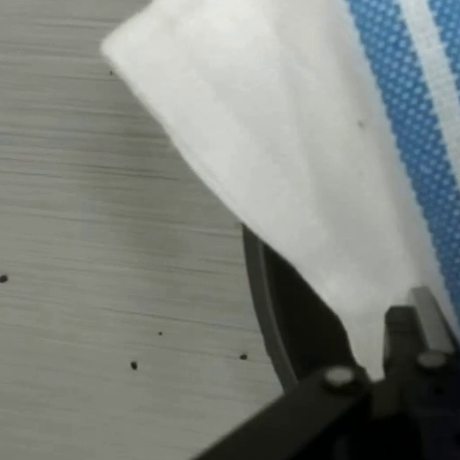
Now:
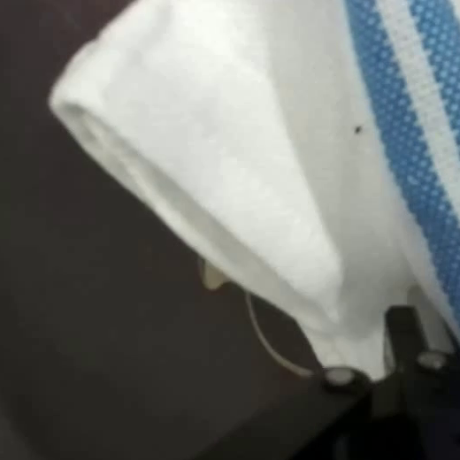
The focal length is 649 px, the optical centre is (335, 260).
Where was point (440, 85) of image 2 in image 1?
moved
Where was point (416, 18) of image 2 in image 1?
moved
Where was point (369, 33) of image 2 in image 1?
moved
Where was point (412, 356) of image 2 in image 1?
on the gripper
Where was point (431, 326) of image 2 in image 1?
on the gripper
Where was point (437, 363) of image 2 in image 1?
on the gripper
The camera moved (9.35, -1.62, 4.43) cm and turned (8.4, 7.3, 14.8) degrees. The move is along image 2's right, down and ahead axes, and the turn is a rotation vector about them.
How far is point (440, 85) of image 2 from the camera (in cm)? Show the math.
Same point in image 1: it moved, so can't triangulate
Estimated depth ≈ 12.5 cm
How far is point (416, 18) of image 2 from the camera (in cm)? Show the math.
Same point in image 1: it moved, so can't triangulate
Estimated depth ≈ 12.2 cm
